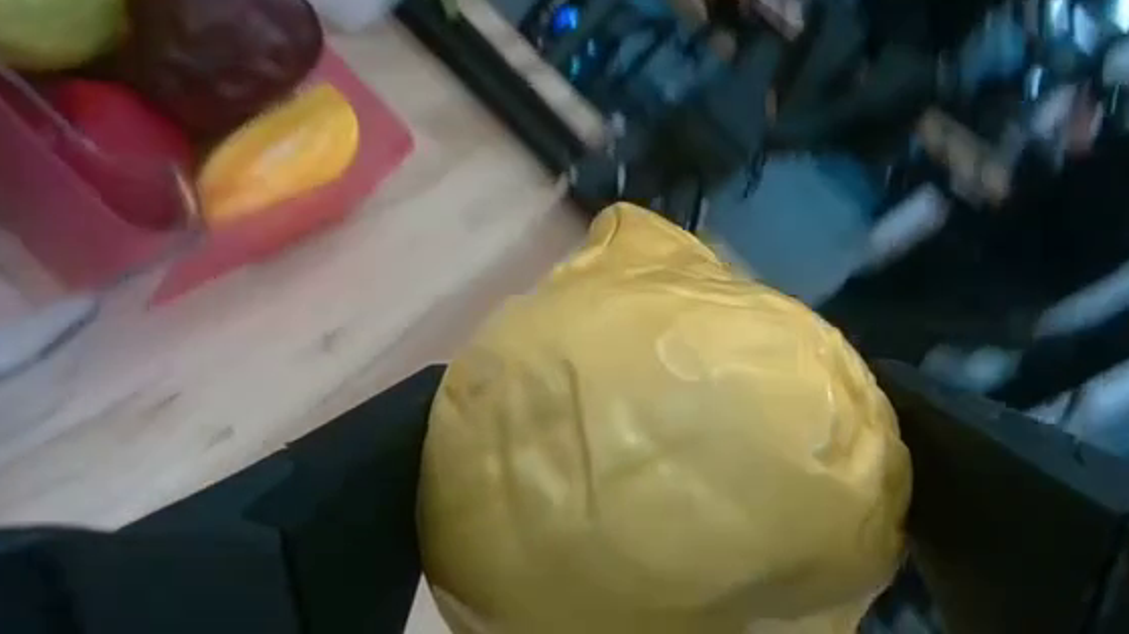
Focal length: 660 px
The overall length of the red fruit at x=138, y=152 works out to 77mm.
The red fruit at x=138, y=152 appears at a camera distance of 268mm.
